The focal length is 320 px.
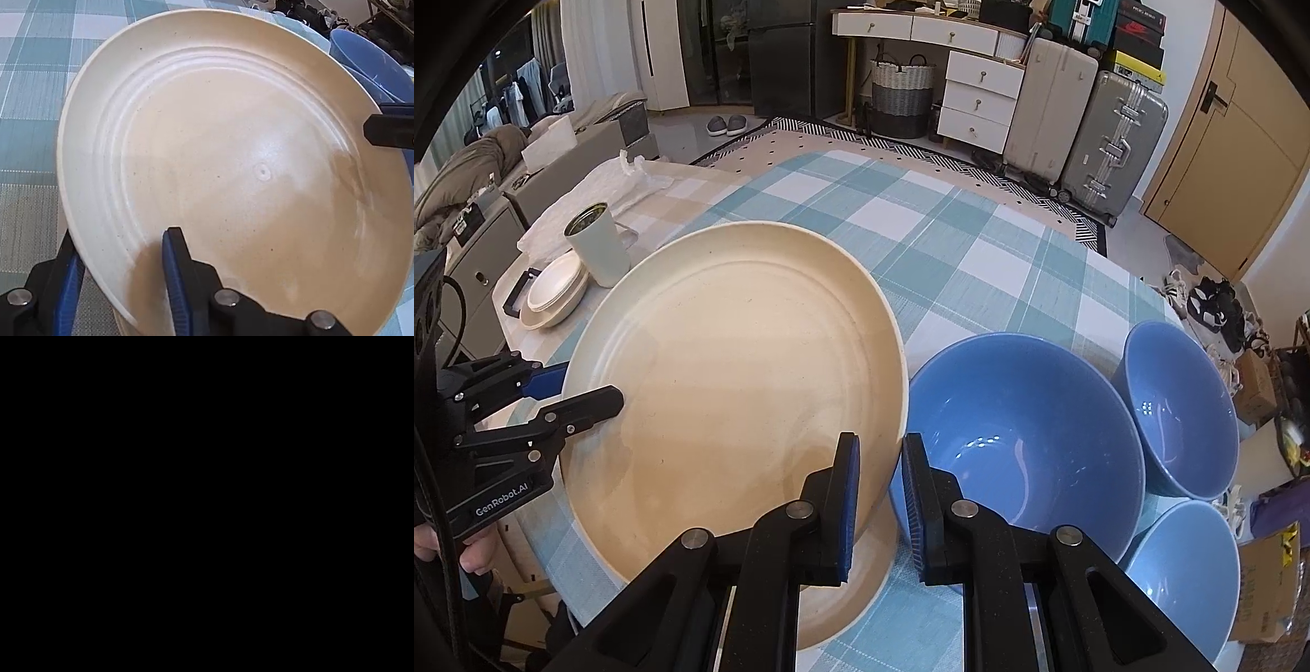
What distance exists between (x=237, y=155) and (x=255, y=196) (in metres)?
0.027

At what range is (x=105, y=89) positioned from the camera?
155 mm

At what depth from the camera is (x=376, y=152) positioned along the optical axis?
0.219 m

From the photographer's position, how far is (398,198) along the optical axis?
0.202 meters

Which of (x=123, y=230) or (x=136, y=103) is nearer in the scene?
(x=123, y=230)

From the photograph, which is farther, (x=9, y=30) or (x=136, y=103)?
(x=9, y=30)

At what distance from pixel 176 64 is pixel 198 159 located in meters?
0.061

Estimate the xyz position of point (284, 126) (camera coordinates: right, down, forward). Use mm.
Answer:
(54, -28, 217)

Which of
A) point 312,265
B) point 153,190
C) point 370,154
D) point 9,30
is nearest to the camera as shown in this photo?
point 153,190

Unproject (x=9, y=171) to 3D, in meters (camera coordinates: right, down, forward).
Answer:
(-0.184, 0.005, 0.262)

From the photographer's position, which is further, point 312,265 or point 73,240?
point 312,265

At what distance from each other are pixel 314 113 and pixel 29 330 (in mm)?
219

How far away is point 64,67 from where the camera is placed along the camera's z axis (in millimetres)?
378

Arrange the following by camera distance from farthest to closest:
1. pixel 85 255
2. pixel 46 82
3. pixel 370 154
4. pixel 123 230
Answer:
pixel 46 82 → pixel 370 154 → pixel 123 230 → pixel 85 255

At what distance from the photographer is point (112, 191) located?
0.464 ft

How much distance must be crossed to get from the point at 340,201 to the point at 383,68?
463 mm

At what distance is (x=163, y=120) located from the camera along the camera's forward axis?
0.178 metres

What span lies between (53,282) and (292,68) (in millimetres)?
214

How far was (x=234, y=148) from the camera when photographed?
196 mm

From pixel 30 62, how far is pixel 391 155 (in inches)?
16.57

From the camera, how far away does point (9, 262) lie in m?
0.214

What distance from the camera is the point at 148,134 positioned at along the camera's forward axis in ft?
0.554

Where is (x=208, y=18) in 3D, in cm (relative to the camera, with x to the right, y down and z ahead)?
(0.5, -10.1, 20.4)
